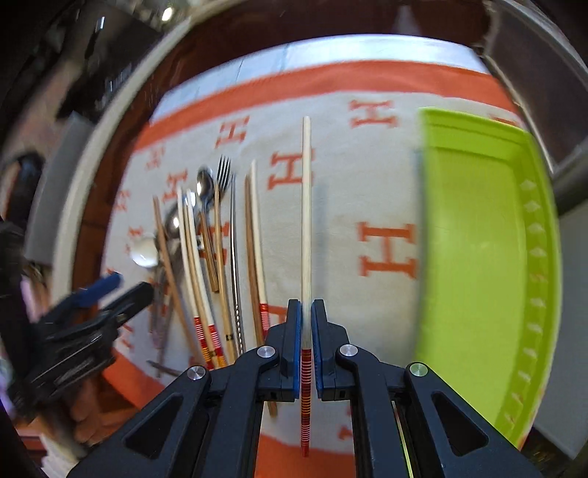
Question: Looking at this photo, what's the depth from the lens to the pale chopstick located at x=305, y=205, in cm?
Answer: About 12.1 cm

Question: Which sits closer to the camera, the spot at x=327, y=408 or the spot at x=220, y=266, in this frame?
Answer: The spot at x=327, y=408

